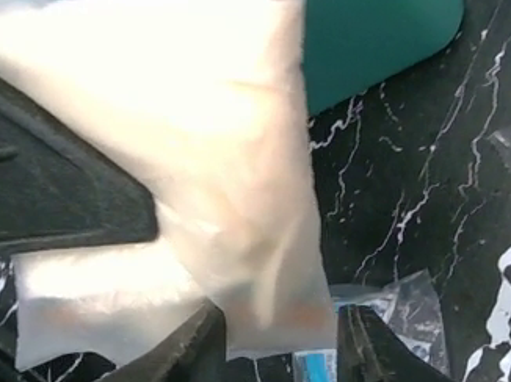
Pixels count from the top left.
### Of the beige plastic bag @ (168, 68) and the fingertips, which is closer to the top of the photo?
The beige plastic bag @ (168, 68)

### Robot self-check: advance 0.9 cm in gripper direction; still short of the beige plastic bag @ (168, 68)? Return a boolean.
True

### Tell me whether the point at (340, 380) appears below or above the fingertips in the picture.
Below

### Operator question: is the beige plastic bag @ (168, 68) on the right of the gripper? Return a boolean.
False

